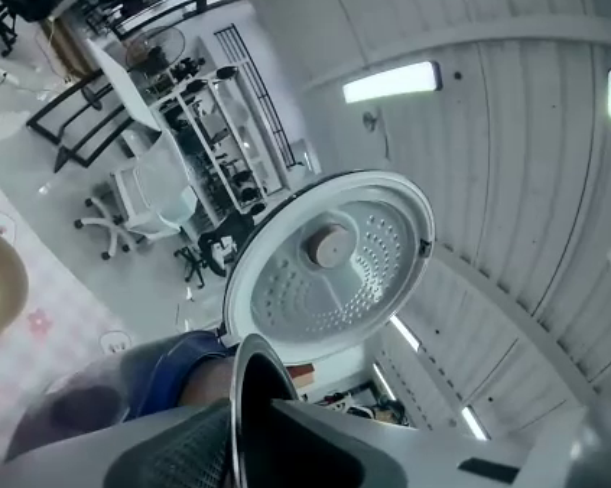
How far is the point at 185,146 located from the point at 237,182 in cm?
113.5

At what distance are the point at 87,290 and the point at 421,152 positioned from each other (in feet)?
8.897

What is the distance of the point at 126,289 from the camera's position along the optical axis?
126.9 cm

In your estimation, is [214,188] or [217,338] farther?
[214,188]

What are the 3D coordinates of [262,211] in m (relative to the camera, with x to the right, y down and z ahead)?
(-0.662, -0.524, 3.452)

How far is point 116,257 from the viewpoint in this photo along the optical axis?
1.308 meters

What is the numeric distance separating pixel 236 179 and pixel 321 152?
1.625m

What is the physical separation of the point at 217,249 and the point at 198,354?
2723 millimetres

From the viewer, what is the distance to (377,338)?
14.763 ft

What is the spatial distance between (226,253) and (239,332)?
9.653ft

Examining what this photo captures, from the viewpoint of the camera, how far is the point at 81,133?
4.573 feet

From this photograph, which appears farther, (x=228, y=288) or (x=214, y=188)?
(x=214, y=188)

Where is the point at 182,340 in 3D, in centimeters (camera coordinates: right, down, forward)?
(-8.5, 6.6, 12.6)

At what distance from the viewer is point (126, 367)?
0.089 metres

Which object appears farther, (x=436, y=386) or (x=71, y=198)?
(x=436, y=386)

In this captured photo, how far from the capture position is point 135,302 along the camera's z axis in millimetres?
1299

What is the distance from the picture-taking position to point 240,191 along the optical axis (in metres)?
3.091

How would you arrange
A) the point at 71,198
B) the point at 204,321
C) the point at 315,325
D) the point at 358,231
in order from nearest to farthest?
the point at 358,231 < the point at 315,325 < the point at 71,198 < the point at 204,321

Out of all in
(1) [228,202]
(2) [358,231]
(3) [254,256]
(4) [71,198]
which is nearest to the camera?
(3) [254,256]

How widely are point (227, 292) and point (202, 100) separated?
12.535ft

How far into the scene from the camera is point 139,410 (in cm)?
6.3

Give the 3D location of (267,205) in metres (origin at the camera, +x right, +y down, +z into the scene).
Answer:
(-0.545, -0.584, 3.309)

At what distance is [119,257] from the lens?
4.411ft
